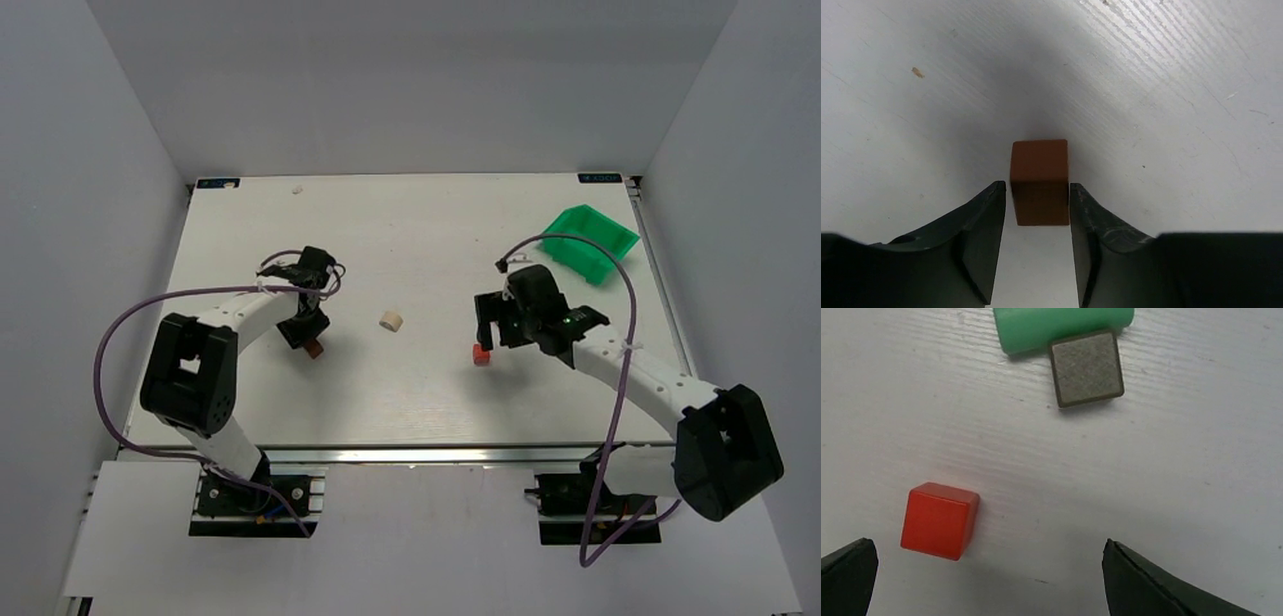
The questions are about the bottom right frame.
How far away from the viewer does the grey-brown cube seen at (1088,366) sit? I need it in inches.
Close to 7.2 in.
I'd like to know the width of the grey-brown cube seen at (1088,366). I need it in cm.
I'd say 2.9 cm.
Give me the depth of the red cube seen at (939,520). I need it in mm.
Its depth is about 203 mm.
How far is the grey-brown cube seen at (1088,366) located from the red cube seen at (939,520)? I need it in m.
Just about 0.097 m.
